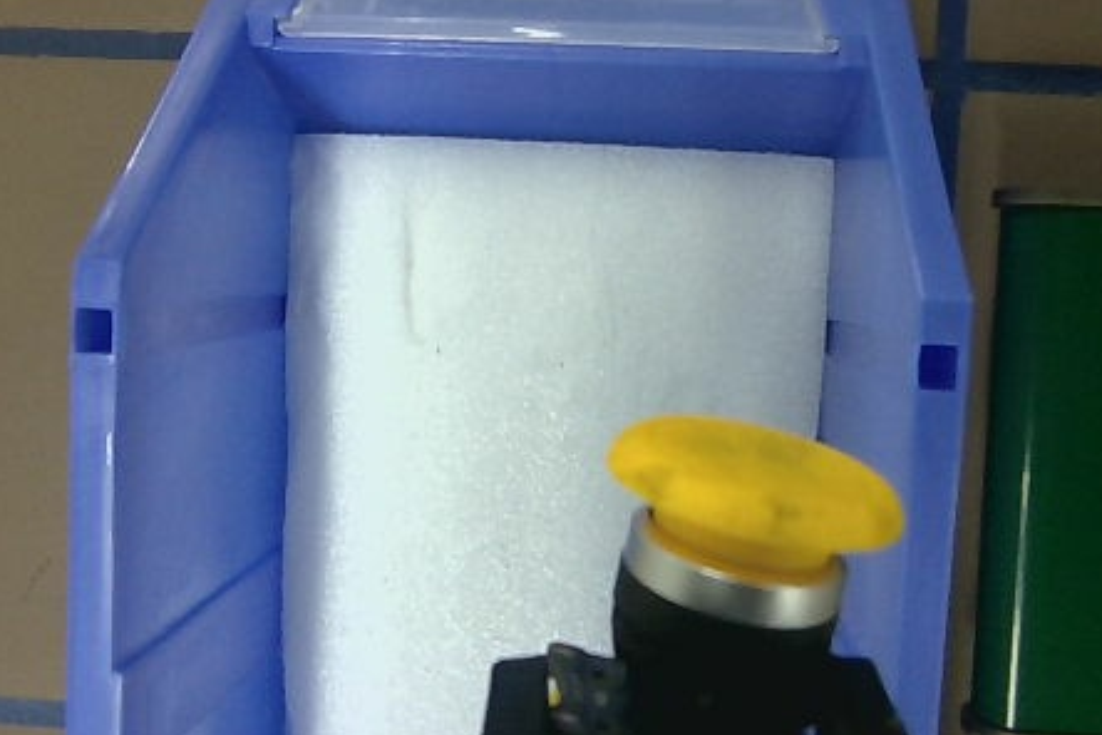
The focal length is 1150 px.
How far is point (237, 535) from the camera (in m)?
0.34
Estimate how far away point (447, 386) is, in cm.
36.7
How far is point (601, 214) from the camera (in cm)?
36.4
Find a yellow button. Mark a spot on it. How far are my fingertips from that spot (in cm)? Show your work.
Where the fingertips would meet: pixel (679, 730), depth ~ 16.0 cm
Yellow button: pixel (750, 500), depth ~ 14.1 cm
Ahead = object depth - fingertip depth = 14.1 - 16.0 = -1.9 cm
Right of the fingertips ~ 0.7 cm
Down from the fingertips ~ -3.5 cm
Total distance = sqrt(ahead**2 + right**2 + down**2) = sqrt((-1.9)**2 + 0.7**2 + (-3.5)**2) = 4.0 cm
